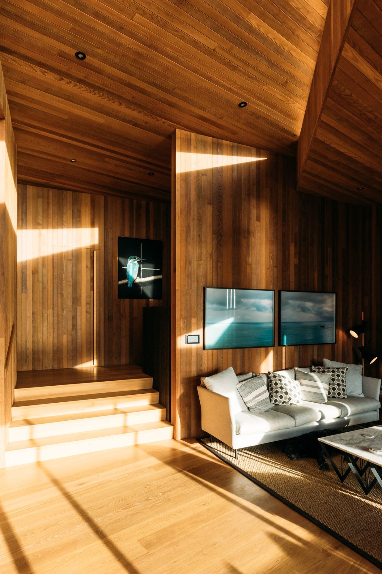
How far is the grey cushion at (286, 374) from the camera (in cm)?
484.4
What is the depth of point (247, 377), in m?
4.422
